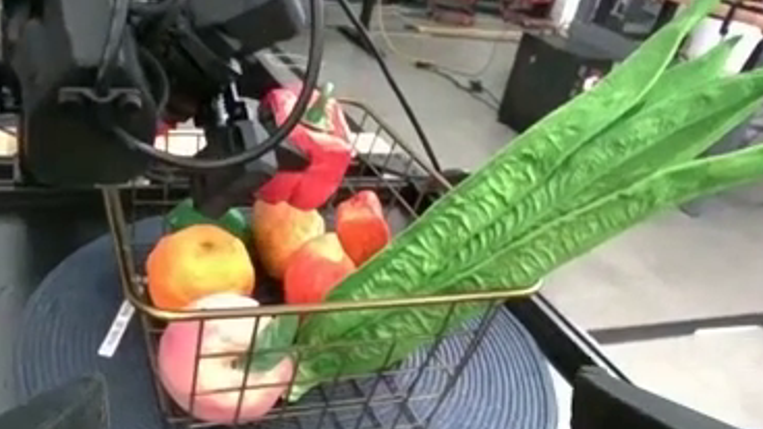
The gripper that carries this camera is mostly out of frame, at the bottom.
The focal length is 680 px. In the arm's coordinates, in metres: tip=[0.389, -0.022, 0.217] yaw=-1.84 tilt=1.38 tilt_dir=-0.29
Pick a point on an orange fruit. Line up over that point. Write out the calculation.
Orange fruit: at (204, 262)
Going straight down, the gripper lands: below the image
Offset right in the image ≈ -0.047 m
Offset up in the image ≈ 0.296 m
Image right, in the arm's axes = (cos(yaw), sin(yaw)) = (cos(-1.84), sin(-1.84)) = (-0.266, -0.964)
Image up, in the arm's axes = (-sin(yaw), cos(yaw)) = (0.964, -0.266)
Move = offset right · image right + offset up · image up = -0.047 · (-0.266, -0.964) + 0.296 · (0.964, -0.266) = (0.298, -0.033) m
New position = tip + move = (0.389, -0.022) + (0.298, -0.033) = (0.687, -0.055) m
Distance to move = √(0.298² + (-0.033)²) = 0.300 m
Lined up already (within 0.02 m)? 0.300 ≥ 0.02, so no
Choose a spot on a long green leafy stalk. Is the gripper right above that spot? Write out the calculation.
Long green leafy stalk: at (562, 197)
Going straight down, the gripper lands: below the image
Offset right in the image ≈ 0.119 m
Offset up in the image ≈ 0.200 m
Image right, in the arm's axes = (cos(yaw), sin(yaw)) = (cos(-1.84), sin(-1.84)) = (-0.266, -0.964)
Image up, in the arm's axes = (-sin(yaw), cos(yaw)) = (0.964, -0.266)
Move = offset right · image right + offset up · image up = 0.119 · (-0.266, -0.964) + 0.200 · (0.964, -0.266) = (0.161, -0.168) m
New position = tip + move = (0.389, -0.022) + (0.161, -0.168) = (0.550, -0.190) m
Distance to move = √(0.161² + (-0.168)²) = 0.233 m
Lined up (within 0.02 m)? 0.233 ≥ 0.02, so no
